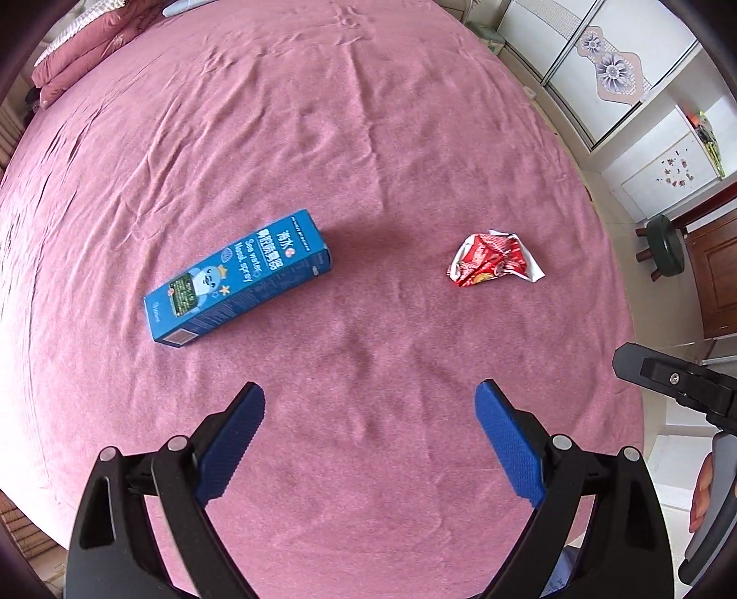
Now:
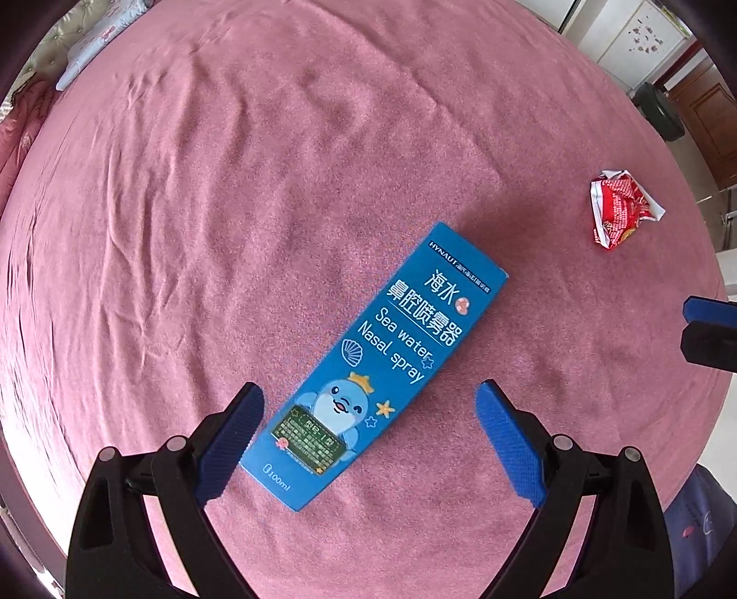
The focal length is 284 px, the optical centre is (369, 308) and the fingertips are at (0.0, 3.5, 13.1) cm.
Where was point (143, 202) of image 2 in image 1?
[177, 146]
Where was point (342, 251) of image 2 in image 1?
[262, 218]
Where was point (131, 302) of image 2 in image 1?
[139, 201]
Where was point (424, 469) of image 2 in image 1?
[242, 372]
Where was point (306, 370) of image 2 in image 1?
[203, 258]
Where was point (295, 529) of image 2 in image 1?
[149, 386]
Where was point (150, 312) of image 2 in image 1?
[147, 211]
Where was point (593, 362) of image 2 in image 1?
[406, 362]
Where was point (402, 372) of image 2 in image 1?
[242, 274]
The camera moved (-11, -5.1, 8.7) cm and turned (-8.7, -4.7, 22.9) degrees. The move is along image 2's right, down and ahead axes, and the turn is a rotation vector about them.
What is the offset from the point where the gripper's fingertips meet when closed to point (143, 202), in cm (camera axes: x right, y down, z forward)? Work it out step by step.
Same point in image 1: (177, 146)
Lens distortion: too large to triangulate
Depth by eye ≈ 19.2 cm
Right of the camera ≈ -21.6 cm
Down from the camera ≈ -10.0 cm
Offset = (right, down, depth) - fingertips = (-21.6, -10.0, 19.2) - (0.0, 3.5, 13.1) = (-21.6, -13.5, 6.1) cm
If I closed now, would that point be between the fingertips? no
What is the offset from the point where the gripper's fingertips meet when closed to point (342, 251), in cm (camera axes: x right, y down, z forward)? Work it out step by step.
Same point in image 1: (262, 218)
Lens distortion: too large to triangulate
Depth by eye ≈ 18.2 cm
Right of the camera = (x - centre x) · depth / focal length = (342 - 369) · 18.2 / 284 = -1.7 cm
Down from the camera = (y - centre y) · depth / focal length = (251 - 308) · 18.2 / 284 = -3.7 cm
Offset = (right, down, depth) - fingertips = (-1.7, -3.7, 18.2) - (0.0, 3.5, 13.1) = (-1.7, -7.2, 5.1) cm
If I closed now, would that point be between the fingertips? no
